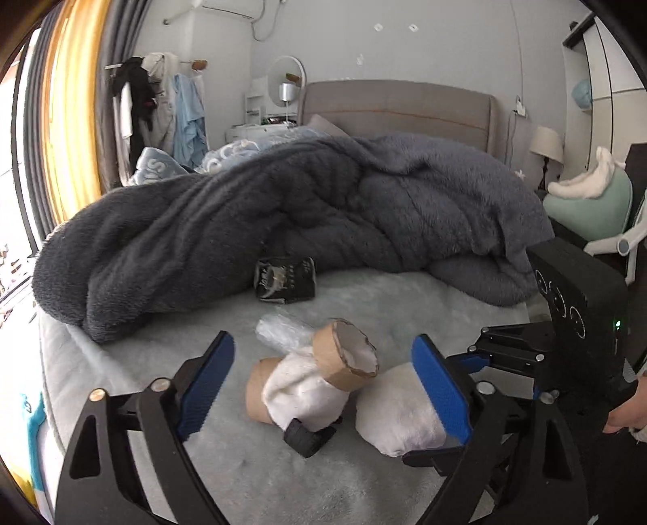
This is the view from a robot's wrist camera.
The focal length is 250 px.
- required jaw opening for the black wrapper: 3 inches
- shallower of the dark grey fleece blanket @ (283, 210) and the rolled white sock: the rolled white sock
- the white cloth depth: 5 inches
